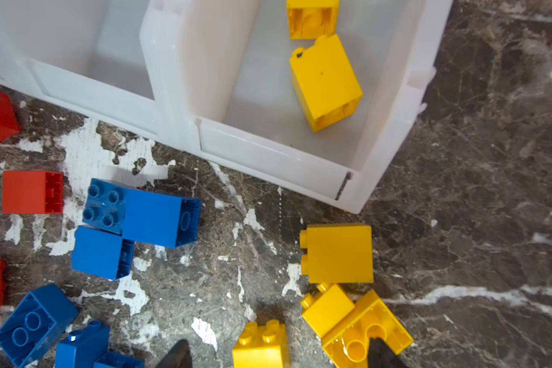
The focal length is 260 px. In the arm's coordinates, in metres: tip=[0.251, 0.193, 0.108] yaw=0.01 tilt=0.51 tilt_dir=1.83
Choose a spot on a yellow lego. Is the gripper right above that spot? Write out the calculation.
Yellow lego: at (260, 351)
Spot straight below the gripper: (294, 281)
Offset right in the picture ≈ -0.019 m
Offset up in the picture ≈ -0.034 m
Picture right, in the arm's axes = (cos(yaw), sin(yaw)) = (cos(0.01), sin(0.01)) = (1.000, 0.010)
Picture up, in the arm's axes = (-sin(yaw), cos(yaw)) = (-0.010, 1.000)
Move = offset right × picture right + offset up × picture up = -0.019 × (1.000, 0.010) + (-0.034) × (-0.010, 1.000) = (-0.019, -0.034) m
Goal = tip + move = (0.251, 0.193) + (-0.019, -0.034) = (0.232, 0.159) m
Length of the move = √((-0.019)² + (-0.034)²) = 0.039 m
Lined up (within 0.02 m)? 0.039 ≥ 0.02, so no
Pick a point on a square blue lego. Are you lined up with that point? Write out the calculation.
Square blue lego: at (44, 313)
Spot straight below the gripper: (294, 281)
Offset right in the picture ≈ -0.189 m
Offset up in the picture ≈ -0.023 m
Picture right, in the arm's axes = (cos(yaw), sin(yaw)) = (cos(0.01), sin(0.01)) = (1.000, 0.010)
Picture up, in the arm's axes = (-sin(yaw), cos(yaw)) = (-0.010, 1.000)
Move = offset right × picture right + offset up × picture up = -0.189 × (1.000, 0.010) + (-0.023) × (-0.010, 1.000) = (-0.189, -0.025) m
Goal = tip + move = (0.251, 0.193) + (-0.189, -0.025) = (0.062, 0.168) m
Length of the move = √((-0.189)² + (-0.025)²) = 0.191 m
Lined up (within 0.02 m)? 0.191 ≥ 0.02, so no
